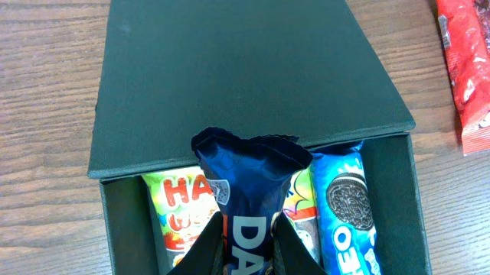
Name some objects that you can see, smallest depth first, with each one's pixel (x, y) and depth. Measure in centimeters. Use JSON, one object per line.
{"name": "blue candy packet", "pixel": [249, 179], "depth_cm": 7.6}
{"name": "dark green box", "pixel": [173, 70], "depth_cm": 17.6}
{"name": "blue candy packet", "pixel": [347, 230], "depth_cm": 18.6}
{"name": "green candy packet", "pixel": [183, 199], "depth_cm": 19.3}
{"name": "green candy packet", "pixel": [299, 207], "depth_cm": 21.4}
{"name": "red candy packet", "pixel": [464, 24], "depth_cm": 22.1}

